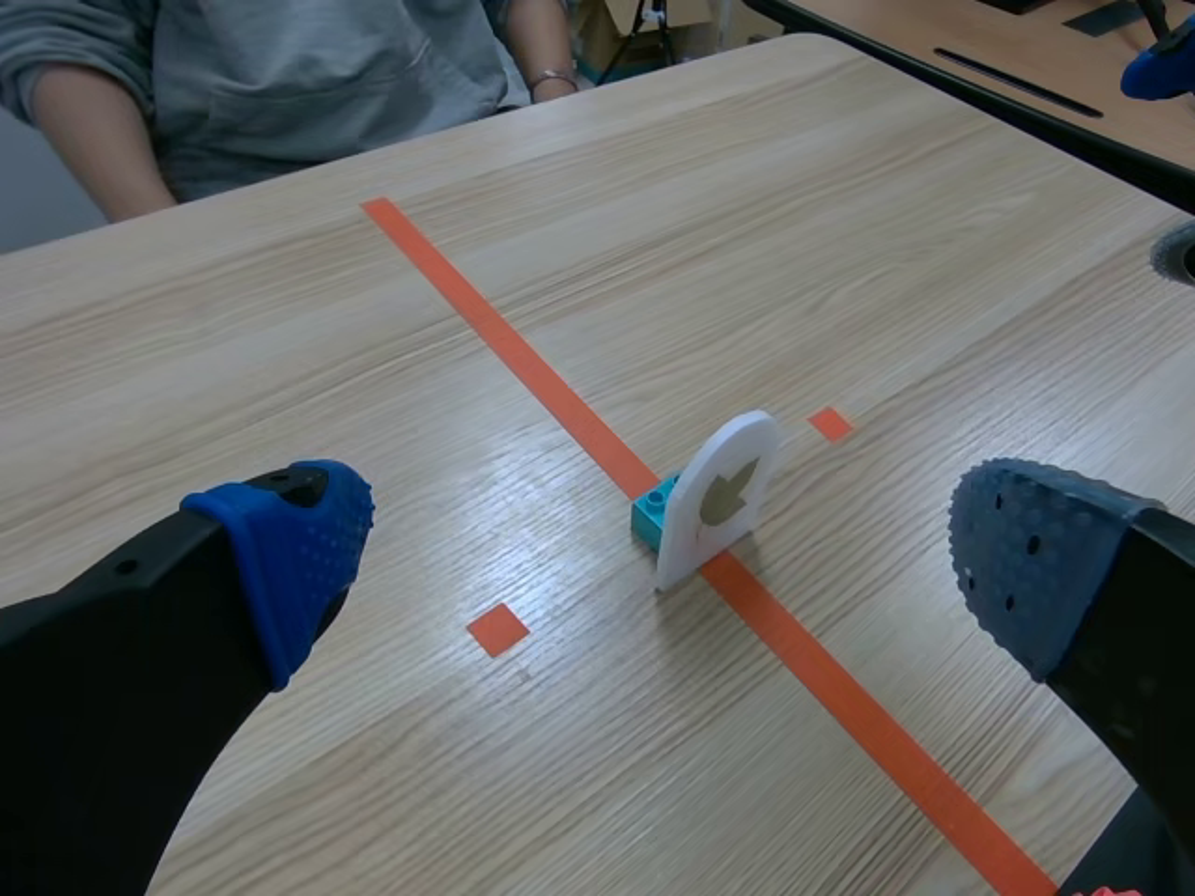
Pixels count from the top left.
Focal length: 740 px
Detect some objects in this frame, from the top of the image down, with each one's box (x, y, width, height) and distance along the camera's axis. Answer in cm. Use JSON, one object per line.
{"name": "white arrow sign", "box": [655, 411, 127, 179], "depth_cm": 30.7}
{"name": "teal toy block", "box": [631, 474, 49, 79], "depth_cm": 33.6}

